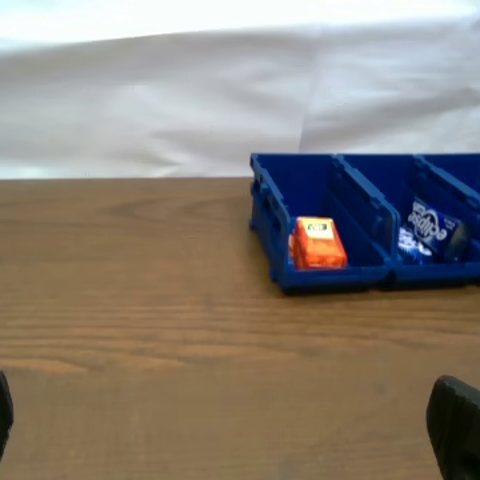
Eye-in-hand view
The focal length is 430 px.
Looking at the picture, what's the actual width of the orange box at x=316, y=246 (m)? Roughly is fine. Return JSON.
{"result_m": 0.05}
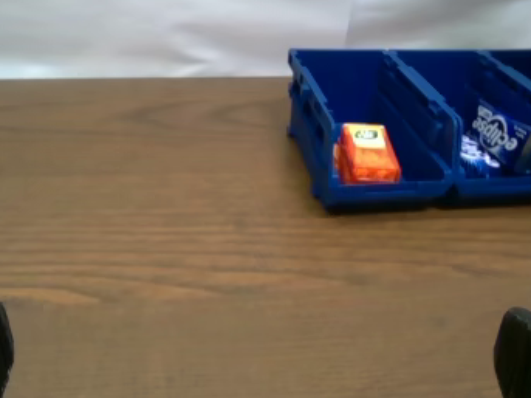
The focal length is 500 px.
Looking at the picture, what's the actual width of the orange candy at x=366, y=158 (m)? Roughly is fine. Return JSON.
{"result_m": 0.05}
